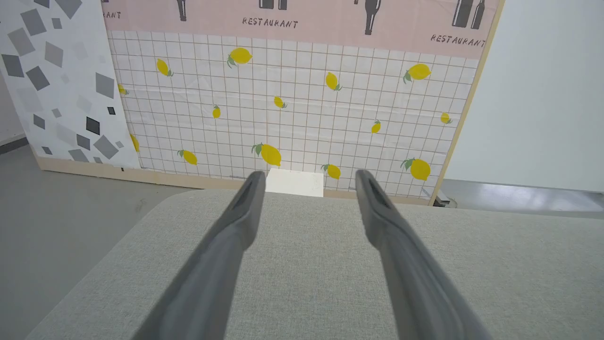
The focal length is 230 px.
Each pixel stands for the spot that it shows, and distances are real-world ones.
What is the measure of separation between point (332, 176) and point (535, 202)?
3.457 feet

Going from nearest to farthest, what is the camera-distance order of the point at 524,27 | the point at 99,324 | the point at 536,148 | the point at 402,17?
the point at 99,324
the point at 402,17
the point at 524,27
the point at 536,148

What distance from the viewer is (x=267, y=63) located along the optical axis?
0.78m

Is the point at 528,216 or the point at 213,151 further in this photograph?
the point at 213,151

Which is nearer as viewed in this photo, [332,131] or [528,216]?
[528,216]

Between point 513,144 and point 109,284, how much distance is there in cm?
143.6

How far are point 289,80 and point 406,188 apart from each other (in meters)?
0.64

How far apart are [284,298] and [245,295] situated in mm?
42

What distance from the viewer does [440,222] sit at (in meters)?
0.38

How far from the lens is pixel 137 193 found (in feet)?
3.32

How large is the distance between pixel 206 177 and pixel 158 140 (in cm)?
24.6

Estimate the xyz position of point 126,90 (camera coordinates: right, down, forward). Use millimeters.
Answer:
(-658, -269, 853)

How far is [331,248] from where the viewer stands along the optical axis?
31.3 cm

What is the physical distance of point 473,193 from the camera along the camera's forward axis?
1125 millimetres

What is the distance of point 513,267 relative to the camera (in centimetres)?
29.3

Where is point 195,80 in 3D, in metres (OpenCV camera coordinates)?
(-0.375, -0.290, 0.821)

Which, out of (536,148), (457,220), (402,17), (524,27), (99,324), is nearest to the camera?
(99,324)

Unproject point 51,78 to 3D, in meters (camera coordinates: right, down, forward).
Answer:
(-0.978, -0.325, 0.852)

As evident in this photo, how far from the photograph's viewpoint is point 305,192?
2.688 feet

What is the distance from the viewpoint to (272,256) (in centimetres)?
29.8

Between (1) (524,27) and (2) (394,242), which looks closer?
(2) (394,242)

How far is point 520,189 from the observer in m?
1.12

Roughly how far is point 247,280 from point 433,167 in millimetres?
869
